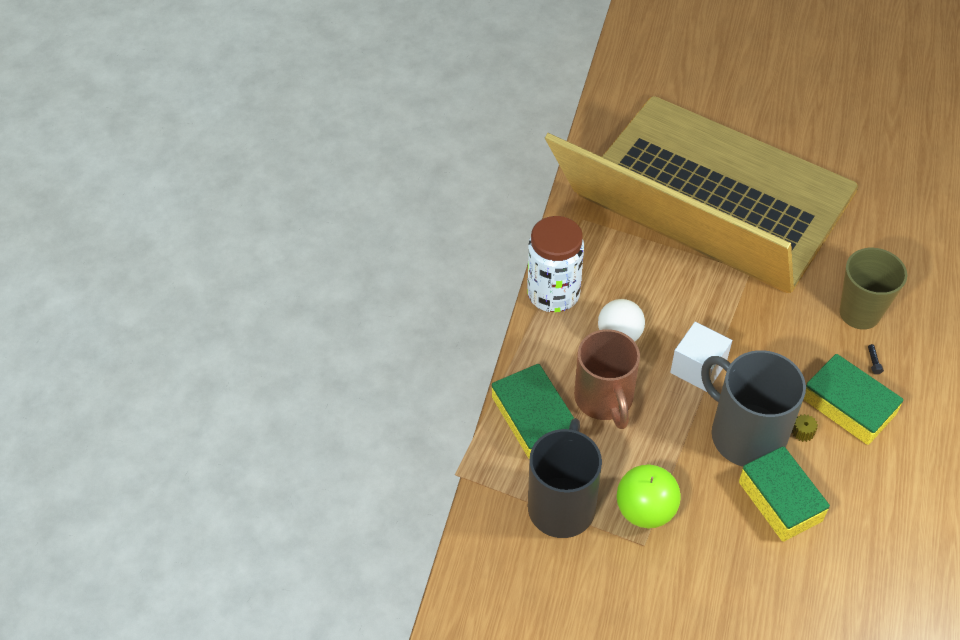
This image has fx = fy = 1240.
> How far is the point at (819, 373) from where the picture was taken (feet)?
Roughly 4.8 feet
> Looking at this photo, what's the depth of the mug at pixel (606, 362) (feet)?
Roughly 4.9 feet
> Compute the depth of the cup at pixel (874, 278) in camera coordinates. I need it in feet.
Roughly 5.0 feet
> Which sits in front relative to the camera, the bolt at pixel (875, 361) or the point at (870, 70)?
The bolt at pixel (875, 361)
